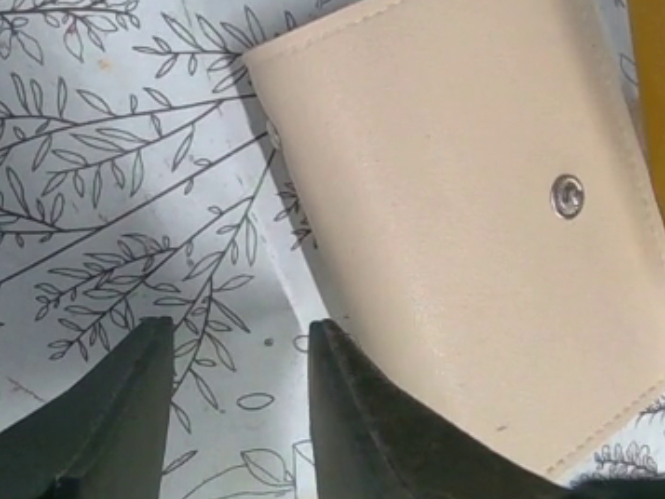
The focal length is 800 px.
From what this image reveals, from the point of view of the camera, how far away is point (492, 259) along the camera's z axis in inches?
6.29

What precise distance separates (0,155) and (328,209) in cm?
5.9

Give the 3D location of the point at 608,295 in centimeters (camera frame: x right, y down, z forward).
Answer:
(5.7, 0.9, 17.4)

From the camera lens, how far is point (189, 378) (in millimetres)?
153

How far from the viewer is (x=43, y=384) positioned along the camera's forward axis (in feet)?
0.466

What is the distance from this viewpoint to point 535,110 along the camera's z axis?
163mm

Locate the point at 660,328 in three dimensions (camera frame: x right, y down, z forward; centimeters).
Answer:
(7.1, 1.7, 18.3)

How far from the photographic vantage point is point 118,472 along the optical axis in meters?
0.090

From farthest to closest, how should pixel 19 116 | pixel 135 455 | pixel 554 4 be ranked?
1. pixel 554 4
2. pixel 19 116
3. pixel 135 455

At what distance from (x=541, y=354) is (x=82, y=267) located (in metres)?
0.092

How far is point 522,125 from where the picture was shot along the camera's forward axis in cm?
16.2

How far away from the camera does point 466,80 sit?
6.12 inches

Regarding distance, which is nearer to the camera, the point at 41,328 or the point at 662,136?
the point at 41,328

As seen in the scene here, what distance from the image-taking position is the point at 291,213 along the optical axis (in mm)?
159

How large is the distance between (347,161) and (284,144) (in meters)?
0.012

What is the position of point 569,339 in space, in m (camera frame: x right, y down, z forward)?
(0.048, 0.018, 0.170)

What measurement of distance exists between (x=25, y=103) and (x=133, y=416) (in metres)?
0.066

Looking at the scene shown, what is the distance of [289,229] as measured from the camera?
15.9 centimetres

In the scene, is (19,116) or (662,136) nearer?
(19,116)

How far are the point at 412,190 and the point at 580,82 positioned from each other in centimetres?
4.6

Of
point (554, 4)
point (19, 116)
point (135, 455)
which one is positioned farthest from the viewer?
point (554, 4)

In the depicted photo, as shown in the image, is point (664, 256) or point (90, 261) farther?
point (664, 256)
